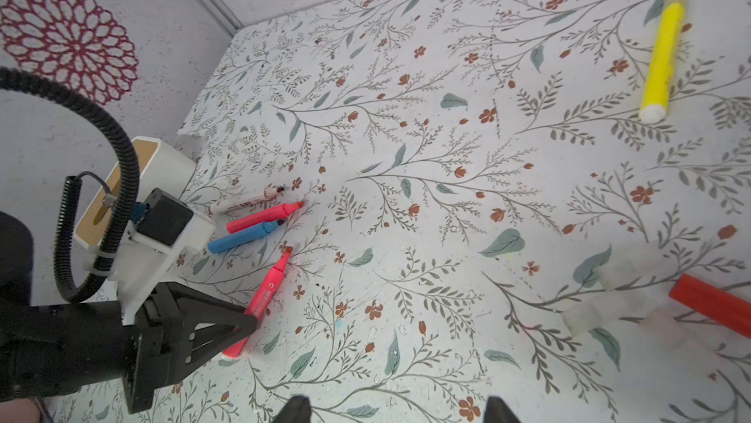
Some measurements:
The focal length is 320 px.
Prompt: If a tool sits on the left side of the white-barrelled pen at (245, 199) in the camera's view and pushes it sideways, will the white-barrelled pen at (245, 199) move away from the gripper?
Options: yes | no
Response: no

Prompt: If y coordinates were measured upward from the bottom edge of the photo, which of the white-barrelled pen at (245, 199) or the yellow pen at (662, 60) would have the smaller y?
Options: the yellow pen | the white-barrelled pen
Response: the white-barrelled pen

Prompt: Which way should the red cap at (719, 305) slide to get farther from the centre of the photo, right or left?
Options: right | left
Response: right

Prompt: Relative to the red cap at (719, 305), does the white-barrelled pen at (245, 199) belong to the background or the foreground of the shot?
Options: the background | the foreground
Response: the background

Prompt: Pulled directly away from the camera, would the red cap at (719, 305) lead the way ahead of the white-barrelled pen at (245, 199)?
Options: no | yes
Response: no

Prompt: Does moving the yellow pen at (662, 60) leftward, as the camera sees it, eat into the gap between it and the white-barrelled pen at (245, 199)?
Options: no | yes
Response: yes

